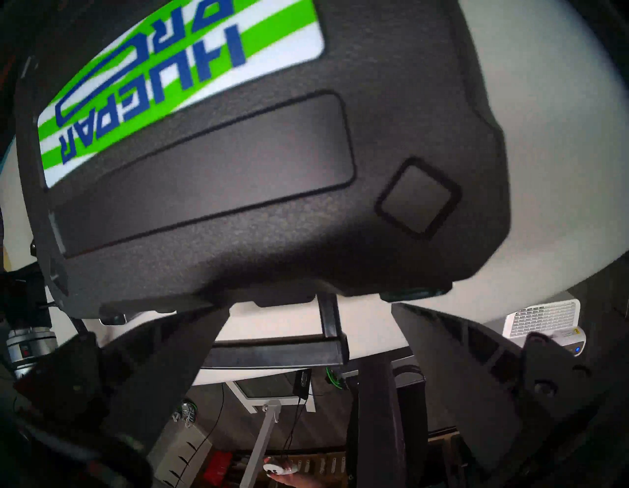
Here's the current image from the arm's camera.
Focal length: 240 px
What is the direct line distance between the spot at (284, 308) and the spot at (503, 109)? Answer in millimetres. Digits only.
239
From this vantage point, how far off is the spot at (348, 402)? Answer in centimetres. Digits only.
145.4
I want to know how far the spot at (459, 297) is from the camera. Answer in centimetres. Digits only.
19.0
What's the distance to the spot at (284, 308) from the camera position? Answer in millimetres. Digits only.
222
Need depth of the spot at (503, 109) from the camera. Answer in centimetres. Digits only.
14.3
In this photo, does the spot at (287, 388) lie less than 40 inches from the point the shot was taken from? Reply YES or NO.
NO
